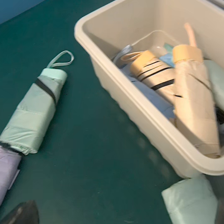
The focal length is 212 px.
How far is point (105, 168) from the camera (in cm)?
36.4
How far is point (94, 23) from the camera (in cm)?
35.9
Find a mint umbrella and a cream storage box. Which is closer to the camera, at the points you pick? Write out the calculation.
Mint umbrella: pixel (34, 114), depth ≈ 38.8 cm
Cream storage box: pixel (181, 151), depth ≈ 24.1 cm
Comparison: 24.1 < 38.8
Closer: cream storage box
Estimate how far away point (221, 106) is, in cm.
35.1
